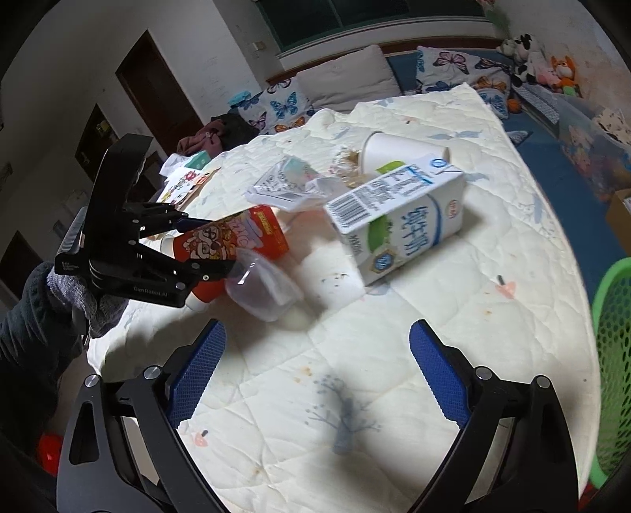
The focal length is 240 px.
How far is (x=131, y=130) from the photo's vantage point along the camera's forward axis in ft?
6.991

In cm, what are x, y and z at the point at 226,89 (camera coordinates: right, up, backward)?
(-78.6, 142.8, -164.0)

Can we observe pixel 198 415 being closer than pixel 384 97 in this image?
Yes

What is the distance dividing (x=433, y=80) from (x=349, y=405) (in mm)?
1546

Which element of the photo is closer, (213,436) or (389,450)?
(389,450)

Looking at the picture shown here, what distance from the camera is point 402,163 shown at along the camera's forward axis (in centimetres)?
21.3

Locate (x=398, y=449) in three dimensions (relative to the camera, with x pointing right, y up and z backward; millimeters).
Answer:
(50, -119, -107)

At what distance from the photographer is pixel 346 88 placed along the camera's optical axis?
122.6cm

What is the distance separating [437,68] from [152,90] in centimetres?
278.0

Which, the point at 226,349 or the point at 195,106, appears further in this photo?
the point at 195,106

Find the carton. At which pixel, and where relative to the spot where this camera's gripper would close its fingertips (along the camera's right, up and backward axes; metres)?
[398,221], offset (0.056, 0.060, -0.034)

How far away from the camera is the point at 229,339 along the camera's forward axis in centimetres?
21.4

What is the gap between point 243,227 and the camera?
0.221 meters

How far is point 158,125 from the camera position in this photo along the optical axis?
2.103 metres

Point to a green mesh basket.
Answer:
(615, 355)

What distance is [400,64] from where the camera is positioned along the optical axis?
42.91 inches

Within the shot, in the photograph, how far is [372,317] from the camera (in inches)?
6.98

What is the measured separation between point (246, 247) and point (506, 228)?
24.2 cm

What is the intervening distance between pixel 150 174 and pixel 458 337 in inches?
142.63
